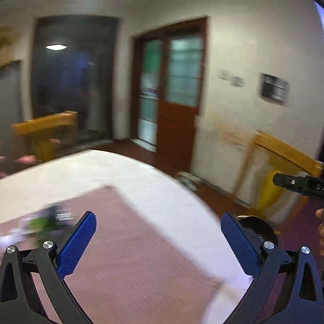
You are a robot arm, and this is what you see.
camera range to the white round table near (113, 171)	0.57 m
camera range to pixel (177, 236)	0.34 m
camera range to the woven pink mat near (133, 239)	0.32 m
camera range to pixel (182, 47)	1.76 m
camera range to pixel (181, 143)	2.08 m
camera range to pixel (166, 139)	2.27 m
